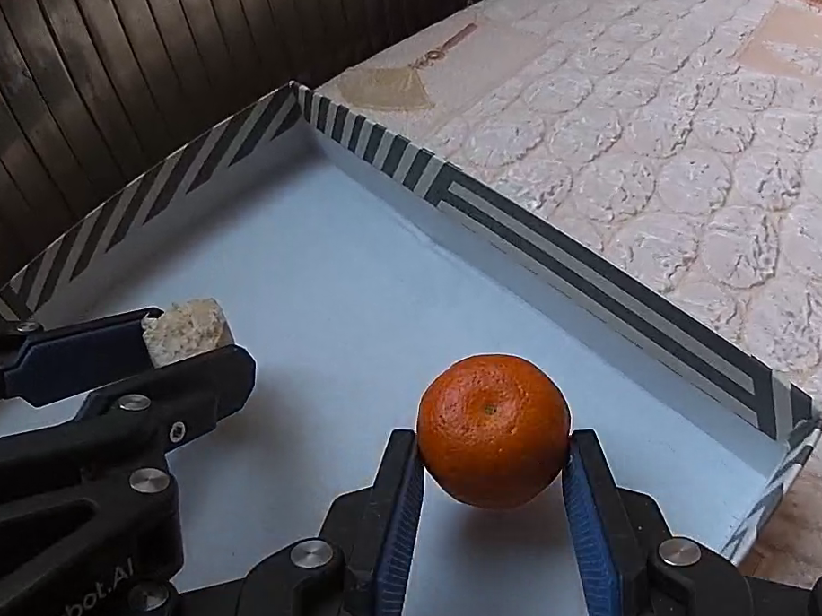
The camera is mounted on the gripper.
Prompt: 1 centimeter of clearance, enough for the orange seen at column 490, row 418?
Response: no

